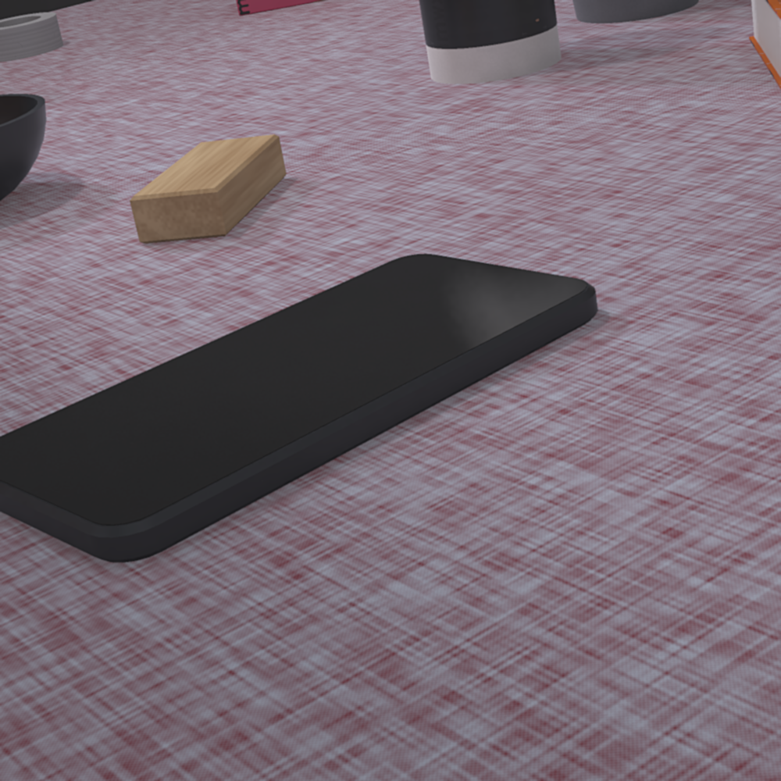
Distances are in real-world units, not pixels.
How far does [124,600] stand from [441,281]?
0.475ft

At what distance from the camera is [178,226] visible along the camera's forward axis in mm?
503

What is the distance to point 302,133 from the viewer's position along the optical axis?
0.621m

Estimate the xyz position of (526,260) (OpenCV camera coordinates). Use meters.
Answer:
(0.038, -0.036, 0.430)

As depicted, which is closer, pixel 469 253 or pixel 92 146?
pixel 469 253

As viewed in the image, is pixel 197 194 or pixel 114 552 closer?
pixel 114 552

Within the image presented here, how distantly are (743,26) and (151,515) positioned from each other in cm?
45.8

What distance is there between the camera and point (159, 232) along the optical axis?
1.659ft

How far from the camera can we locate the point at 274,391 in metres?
0.349

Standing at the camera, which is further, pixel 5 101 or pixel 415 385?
pixel 5 101

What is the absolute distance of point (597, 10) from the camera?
72.9cm

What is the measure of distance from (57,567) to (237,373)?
76 millimetres

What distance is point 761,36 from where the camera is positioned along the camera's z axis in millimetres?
619

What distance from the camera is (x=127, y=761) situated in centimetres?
24.0

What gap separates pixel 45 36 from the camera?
938 mm

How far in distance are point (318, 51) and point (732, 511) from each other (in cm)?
55.2

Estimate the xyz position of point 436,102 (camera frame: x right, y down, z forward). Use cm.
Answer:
(1.9, -11.8, 63.3)
